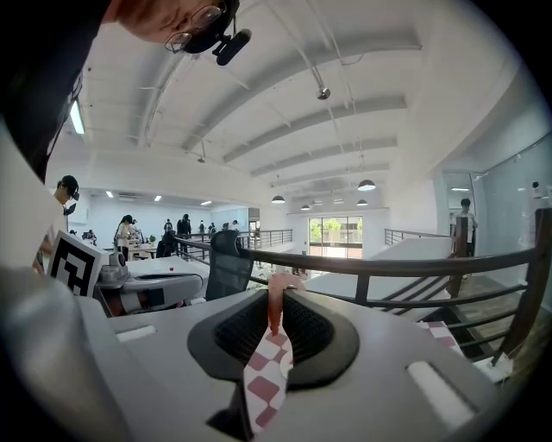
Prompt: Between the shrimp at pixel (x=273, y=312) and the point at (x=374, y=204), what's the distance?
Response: 6.08 m

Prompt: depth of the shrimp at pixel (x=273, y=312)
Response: 0.09 m

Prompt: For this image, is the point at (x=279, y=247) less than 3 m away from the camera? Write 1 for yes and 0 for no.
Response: 0

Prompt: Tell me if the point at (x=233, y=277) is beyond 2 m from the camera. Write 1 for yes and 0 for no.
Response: 0

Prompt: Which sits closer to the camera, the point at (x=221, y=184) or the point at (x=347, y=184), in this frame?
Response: the point at (x=221, y=184)

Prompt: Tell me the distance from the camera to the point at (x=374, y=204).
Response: 4.57 m

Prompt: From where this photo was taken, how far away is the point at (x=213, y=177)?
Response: 4.10 m

